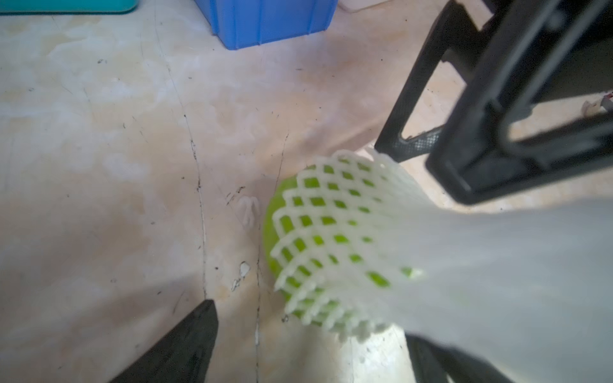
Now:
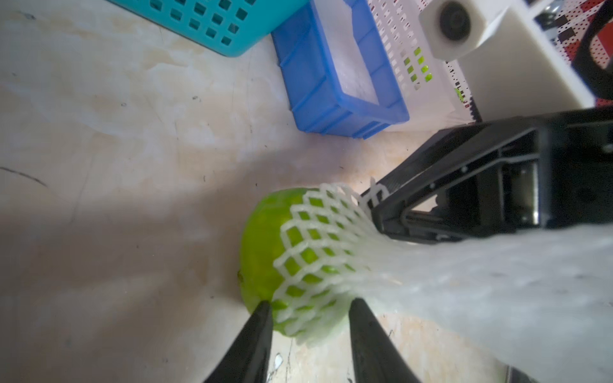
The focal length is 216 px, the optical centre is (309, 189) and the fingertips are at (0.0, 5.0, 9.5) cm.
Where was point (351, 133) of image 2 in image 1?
[305, 28]
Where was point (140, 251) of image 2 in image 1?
[71, 198]
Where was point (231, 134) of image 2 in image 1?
[146, 79]
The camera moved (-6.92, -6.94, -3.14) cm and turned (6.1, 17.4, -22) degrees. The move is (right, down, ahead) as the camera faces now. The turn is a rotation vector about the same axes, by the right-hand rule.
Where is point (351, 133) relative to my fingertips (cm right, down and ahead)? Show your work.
Same point in image 1: (305, 28)
Lens distortion: small
With the camera's turn undone = (305, 28) rotated by (-6.1, -17.4, 22) degrees = (296, 57)
Shift in y = 57 − 133 = -76 px
Pixels from centre = 57 − 189 = -132 px
Depth = (focal length × move down − pixels from centre × move ahead) ÷ shift = (216 × (-6.94) − (-132) × (-3.14)) ÷ (-76) = (-1499.04 − 414.48) ÷ (-76) = -1913.52 ÷ (-76) = 25.2 cm
Right of the camera ≈ 4.9 cm
Down from the camera ≈ -6.1 cm
From the fingertips = (right, down, depth) − fingertips = (4.9, -6.1, 25.2) − (0.0, 5.0, 9.5) = (4.9, -11.1, 15.7) cm
If I closed now, would that point be between the fingertips? no
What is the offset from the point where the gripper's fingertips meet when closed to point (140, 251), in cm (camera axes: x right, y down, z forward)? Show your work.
Same point in image 1: (71, 198)
Lens distortion: small
With the camera's turn undone = (71, 198) rotated by (-6.1, -17.4, 22) degrees = (-127, 75)
Shift in x = -127 − 140 = -267 px
Pixels from centre = -127 − 309 = -436 px
Depth = (focal length × move right − pixels from centre × move ahead) ÷ shift = (216 × (-6.92) − (-436) × (-3.14)) ÷ (-267) = (-1494.72 − 1369.04) ÷ (-267) = -2863.76 ÷ (-267) = 10.7 cm
Right of the camera ≈ -8.4 cm
Down from the camera ≈ 2.9 cm
From the fingertips = (right, down, depth) − fingertips = (-8.4, 2.9, 10.7) − (0.0, 5.0, 9.5) = (-8.4, -2.1, 1.2) cm
If I closed now, would that point be between the fingertips? no
